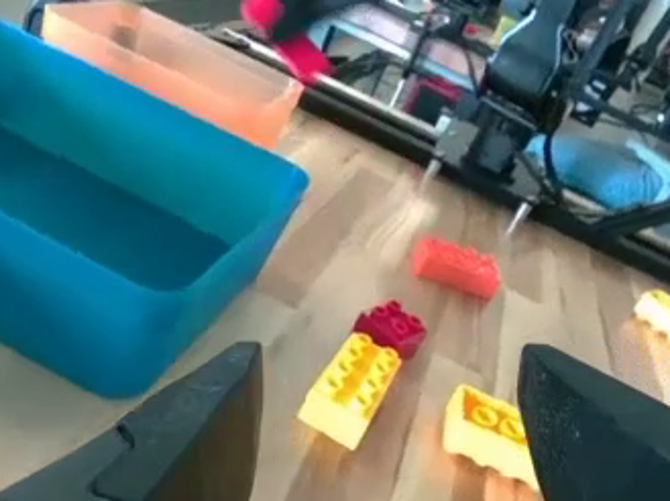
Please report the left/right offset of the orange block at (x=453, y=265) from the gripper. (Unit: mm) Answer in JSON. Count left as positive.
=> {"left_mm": -71}
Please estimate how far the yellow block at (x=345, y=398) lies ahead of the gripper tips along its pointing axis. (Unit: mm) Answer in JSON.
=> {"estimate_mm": 178}
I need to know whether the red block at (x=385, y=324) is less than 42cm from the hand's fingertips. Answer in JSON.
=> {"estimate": true}
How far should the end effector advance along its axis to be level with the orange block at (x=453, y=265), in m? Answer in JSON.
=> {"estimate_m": 0.368}
